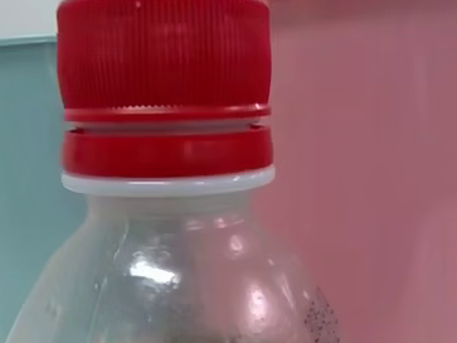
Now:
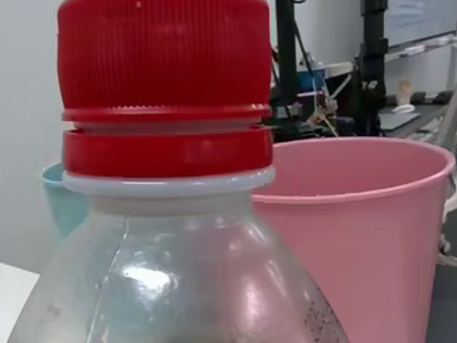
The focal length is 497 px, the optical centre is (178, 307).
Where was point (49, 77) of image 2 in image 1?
hidden
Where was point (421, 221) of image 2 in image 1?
out of view
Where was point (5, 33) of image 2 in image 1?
out of view
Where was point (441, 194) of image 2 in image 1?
out of view
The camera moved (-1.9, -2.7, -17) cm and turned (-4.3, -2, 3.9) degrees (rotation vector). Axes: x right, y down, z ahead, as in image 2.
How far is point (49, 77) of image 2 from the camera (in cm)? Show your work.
Same point in image 1: hidden, so can't triangulate
Depth ≈ 158.3 cm
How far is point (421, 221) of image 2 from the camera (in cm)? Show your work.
Same point in image 1: out of view, so can't triangulate
Depth ≈ 28.1 cm
